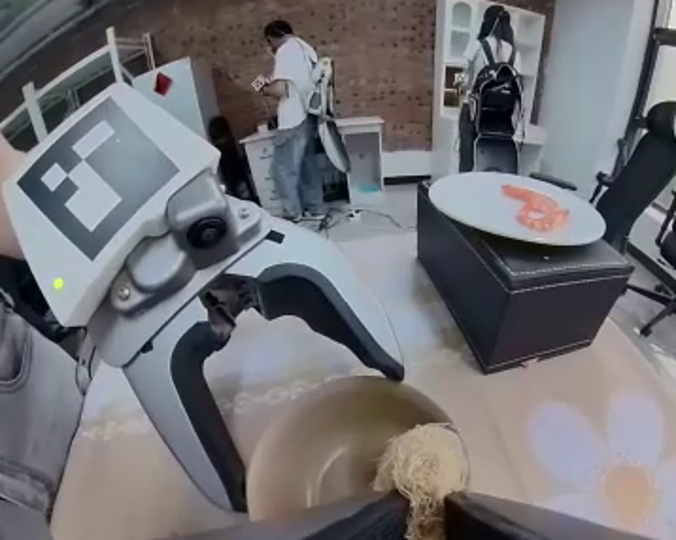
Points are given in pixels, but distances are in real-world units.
**I'd like to know the distance between the spot at (365, 423) and the spot at (274, 202).**
It comes to 271 cm.

**Length of the straight line joining the spot at (397, 189) and the spot at (259, 118)?**
Best guess: 152 cm.

**Tell which is farther away: the spot at (274, 202) or the spot at (303, 133).**
The spot at (274, 202), I'd say.

**distance from the spot at (303, 133) to the spot at (369, 202)?**
About 92 cm, straight-line.

**How far back from the lens is the spot at (369, 202)?**
Somewhere near 290 cm.

**camera-to-spot at (397, 189) minus camera-to-spot at (671, 235)?**
Roughly 217 cm.

